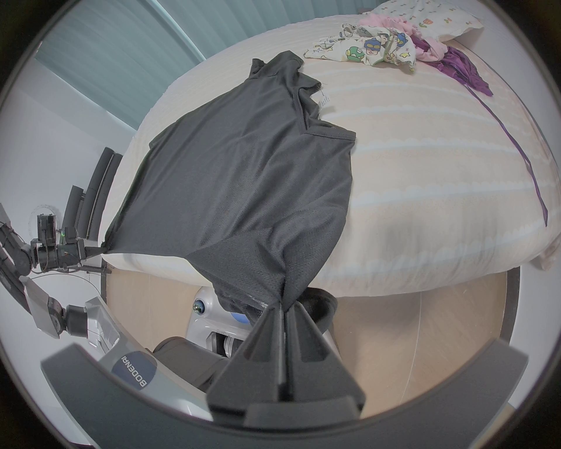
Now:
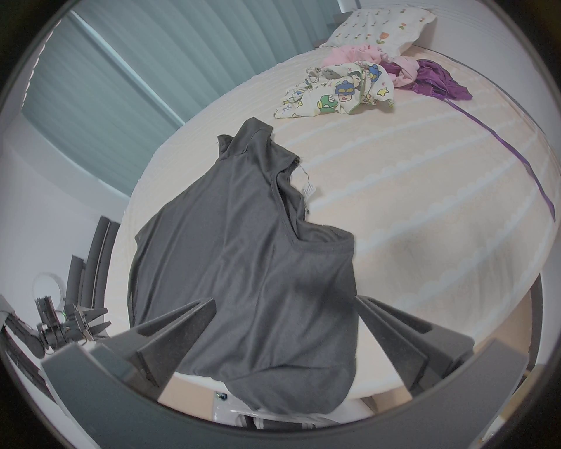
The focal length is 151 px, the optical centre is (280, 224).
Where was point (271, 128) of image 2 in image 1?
[301, 61]
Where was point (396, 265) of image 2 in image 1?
[387, 164]
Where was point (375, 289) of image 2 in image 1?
[367, 176]
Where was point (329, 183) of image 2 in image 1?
[343, 104]
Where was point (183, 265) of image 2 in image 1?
[195, 158]
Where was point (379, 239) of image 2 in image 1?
[376, 144]
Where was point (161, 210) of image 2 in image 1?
[177, 122]
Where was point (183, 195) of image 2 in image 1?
[204, 107]
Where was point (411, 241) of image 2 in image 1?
[403, 152]
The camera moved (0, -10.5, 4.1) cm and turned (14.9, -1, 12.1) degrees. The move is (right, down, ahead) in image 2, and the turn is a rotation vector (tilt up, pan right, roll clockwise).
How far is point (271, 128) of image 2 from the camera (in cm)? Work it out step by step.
In image 1: (301, 61)
Lens distortion: too large to triangulate
Estimated depth ≈ 32.2 cm
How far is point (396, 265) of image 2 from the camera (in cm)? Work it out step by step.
In image 1: (387, 164)
Lens distortion: too large to triangulate
Estimated depth ≈ 13.6 cm
